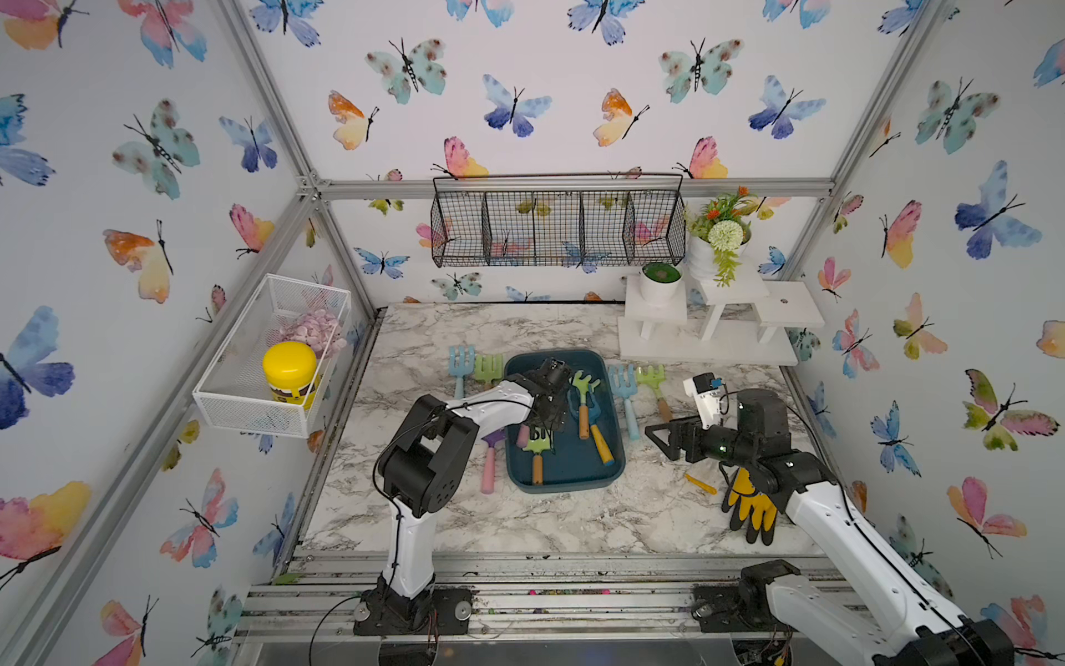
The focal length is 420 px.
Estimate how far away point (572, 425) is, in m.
0.989
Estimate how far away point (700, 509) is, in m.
0.875
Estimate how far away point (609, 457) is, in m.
0.921
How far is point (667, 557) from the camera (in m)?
0.837
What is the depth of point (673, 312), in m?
1.011
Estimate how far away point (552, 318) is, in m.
1.223
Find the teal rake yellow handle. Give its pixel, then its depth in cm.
(607, 453), 92.7 cm
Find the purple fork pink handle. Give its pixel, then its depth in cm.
(488, 470), 91.3 cm
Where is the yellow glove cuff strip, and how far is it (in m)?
(710, 489), 0.885 m
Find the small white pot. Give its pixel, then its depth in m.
(659, 282), 0.965 m
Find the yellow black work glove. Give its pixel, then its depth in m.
(744, 505), 0.861 m
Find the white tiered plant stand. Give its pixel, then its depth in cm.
(741, 322), 122.4 cm
